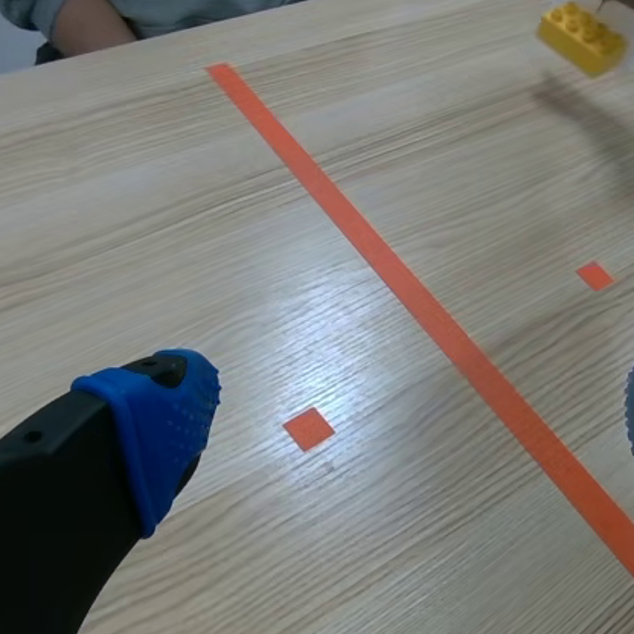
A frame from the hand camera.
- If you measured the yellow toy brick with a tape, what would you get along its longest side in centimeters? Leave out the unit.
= 6.9
